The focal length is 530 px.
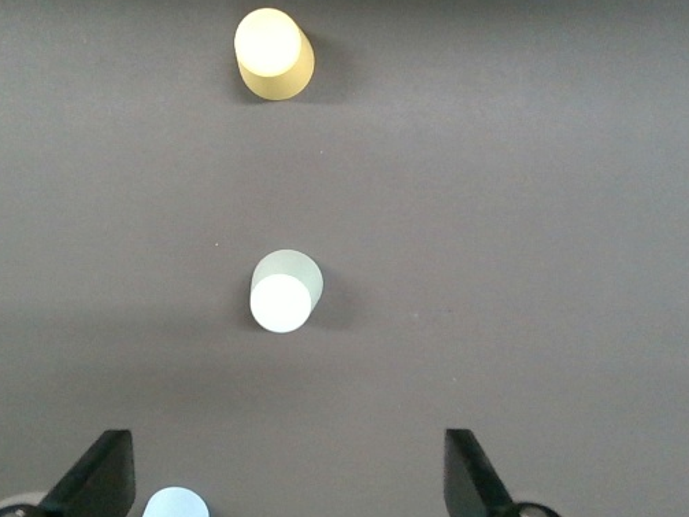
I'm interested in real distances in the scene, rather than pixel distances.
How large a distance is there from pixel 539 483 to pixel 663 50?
0.485 meters

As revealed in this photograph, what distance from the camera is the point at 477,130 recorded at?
1.814 feet

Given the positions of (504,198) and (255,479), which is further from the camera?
(255,479)

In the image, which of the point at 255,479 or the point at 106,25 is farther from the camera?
the point at 255,479

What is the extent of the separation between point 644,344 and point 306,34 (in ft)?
1.616

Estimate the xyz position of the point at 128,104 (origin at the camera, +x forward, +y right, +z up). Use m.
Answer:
(0.535, -0.224, 0.159)

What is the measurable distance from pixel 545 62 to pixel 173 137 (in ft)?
1.271

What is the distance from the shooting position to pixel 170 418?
1.957 ft

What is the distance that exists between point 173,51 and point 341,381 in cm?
39.4

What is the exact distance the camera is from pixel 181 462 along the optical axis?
23.88 inches

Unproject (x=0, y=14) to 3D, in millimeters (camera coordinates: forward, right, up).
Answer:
(516, -350, 248)

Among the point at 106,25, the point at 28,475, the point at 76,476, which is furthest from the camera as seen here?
the point at 28,475

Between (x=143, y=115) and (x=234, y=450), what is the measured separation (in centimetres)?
38.5

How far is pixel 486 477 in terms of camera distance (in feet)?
0.400

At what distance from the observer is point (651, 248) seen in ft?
1.906

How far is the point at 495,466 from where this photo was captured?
62.0 cm

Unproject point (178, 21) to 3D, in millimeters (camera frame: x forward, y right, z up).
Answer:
(524, -167, 239)

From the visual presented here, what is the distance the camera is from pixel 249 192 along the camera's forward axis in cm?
55.6

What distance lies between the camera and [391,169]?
55.7 cm

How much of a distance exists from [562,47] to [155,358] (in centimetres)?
54.0

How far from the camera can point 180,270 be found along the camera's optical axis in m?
0.567

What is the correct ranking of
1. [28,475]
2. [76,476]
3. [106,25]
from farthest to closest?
[28,475], [106,25], [76,476]

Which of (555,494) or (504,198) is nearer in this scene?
(504,198)
